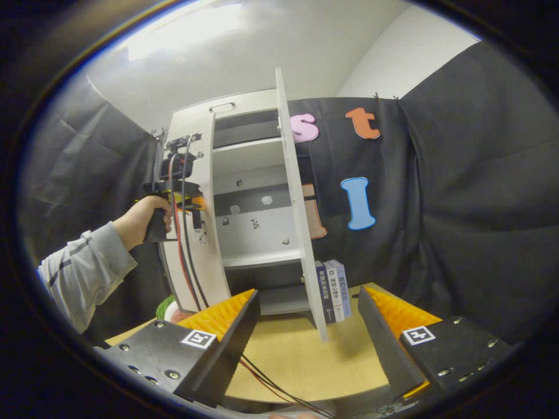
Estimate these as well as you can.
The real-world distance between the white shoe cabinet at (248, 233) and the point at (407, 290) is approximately 1084 millimetres.
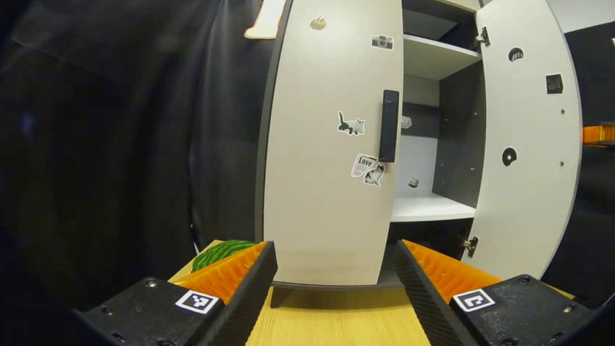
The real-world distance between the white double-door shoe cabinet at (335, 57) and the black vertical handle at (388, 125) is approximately 180 millimetres.
